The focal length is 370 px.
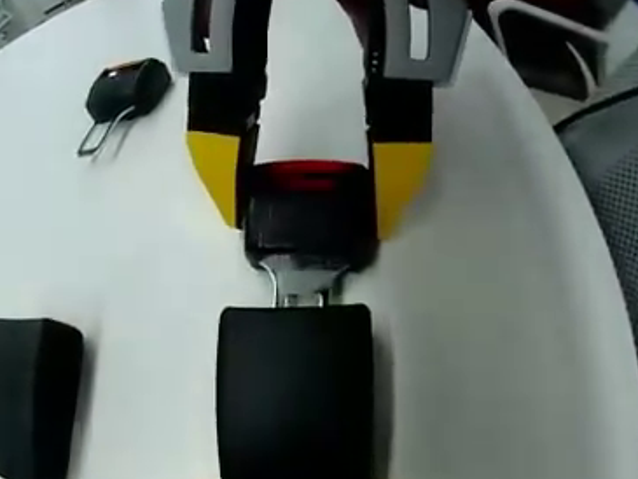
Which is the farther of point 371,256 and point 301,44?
point 301,44

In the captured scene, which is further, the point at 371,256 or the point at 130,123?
the point at 130,123

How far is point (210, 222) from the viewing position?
0.538ft

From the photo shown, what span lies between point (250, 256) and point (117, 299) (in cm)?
6.7

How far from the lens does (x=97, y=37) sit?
0.296 metres

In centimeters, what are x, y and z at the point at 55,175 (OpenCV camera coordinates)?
(-16.5, -4.9, 19.1)

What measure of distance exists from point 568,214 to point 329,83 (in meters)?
0.154

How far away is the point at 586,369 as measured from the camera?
12.4 cm

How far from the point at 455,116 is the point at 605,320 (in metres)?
0.135

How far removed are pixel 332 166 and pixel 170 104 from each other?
5.29 inches

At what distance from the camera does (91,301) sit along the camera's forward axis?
14.6 centimetres

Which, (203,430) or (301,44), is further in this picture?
(301,44)

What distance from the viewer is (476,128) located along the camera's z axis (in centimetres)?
19.2

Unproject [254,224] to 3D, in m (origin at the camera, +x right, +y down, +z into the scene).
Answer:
(-0.024, -0.006, 0.139)

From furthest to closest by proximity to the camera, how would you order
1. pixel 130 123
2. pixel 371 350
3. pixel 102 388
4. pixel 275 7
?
pixel 275 7, pixel 130 123, pixel 102 388, pixel 371 350

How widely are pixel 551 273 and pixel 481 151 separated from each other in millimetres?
74

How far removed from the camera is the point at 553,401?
11.9 cm

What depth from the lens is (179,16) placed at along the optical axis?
0.107m

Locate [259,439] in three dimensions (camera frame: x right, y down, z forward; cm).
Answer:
(-1.6, 5.5, 9.1)

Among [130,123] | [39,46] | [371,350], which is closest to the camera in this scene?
[371,350]

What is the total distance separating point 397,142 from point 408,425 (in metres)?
0.100

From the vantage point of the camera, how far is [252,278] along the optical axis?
0.149 metres

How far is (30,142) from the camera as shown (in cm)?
21.4
